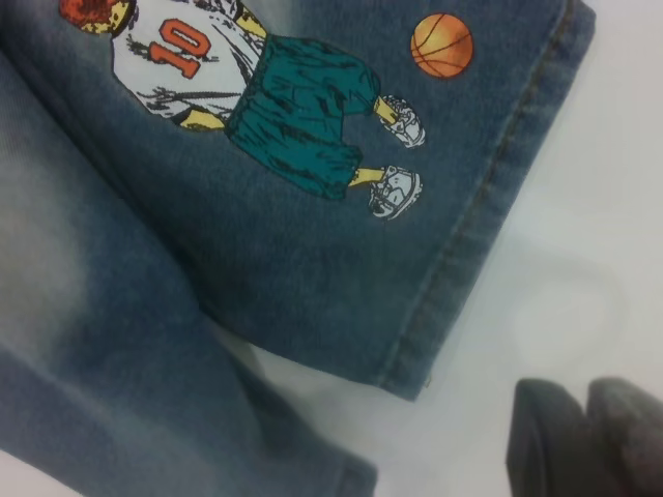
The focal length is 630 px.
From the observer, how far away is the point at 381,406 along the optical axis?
0.881 ft

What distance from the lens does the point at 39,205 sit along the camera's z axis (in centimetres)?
24.3

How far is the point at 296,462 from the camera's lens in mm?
252

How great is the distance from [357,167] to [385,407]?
10.4cm

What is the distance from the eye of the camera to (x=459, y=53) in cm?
27.7

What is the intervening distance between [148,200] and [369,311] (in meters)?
0.10

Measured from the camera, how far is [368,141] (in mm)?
273

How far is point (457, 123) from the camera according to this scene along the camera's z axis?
0.28 meters

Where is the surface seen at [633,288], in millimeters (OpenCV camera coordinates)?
(135, 15, 279)

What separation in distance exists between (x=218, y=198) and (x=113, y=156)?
4.6cm

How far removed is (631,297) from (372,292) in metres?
0.11

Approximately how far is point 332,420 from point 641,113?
192 mm

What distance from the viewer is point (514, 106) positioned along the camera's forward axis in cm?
27.6

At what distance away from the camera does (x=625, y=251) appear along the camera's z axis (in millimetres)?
279

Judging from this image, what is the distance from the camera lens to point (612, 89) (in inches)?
11.11

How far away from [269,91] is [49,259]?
11.2cm

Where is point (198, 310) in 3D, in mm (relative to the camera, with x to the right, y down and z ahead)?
(-52, 23, 259)

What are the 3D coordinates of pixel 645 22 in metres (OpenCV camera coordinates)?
(0.144, -0.104, 0.285)
